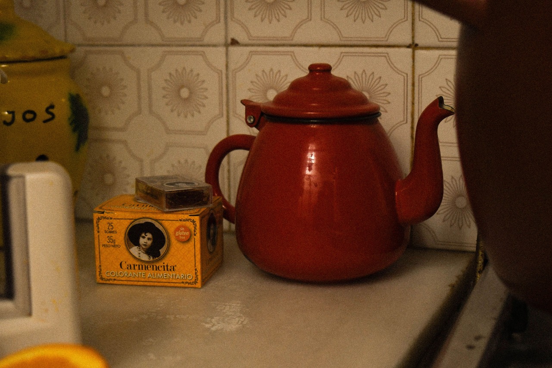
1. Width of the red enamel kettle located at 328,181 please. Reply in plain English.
163 millimetres, roughly.
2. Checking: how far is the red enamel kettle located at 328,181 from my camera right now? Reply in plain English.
694 millimetres.
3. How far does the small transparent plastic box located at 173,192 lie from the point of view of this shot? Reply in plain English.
Approximately 715 millimetres.
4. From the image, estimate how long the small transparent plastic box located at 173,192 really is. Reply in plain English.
Roughly 56 millimetres at its longest.
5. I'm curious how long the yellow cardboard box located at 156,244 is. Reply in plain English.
close to 94 millimetres
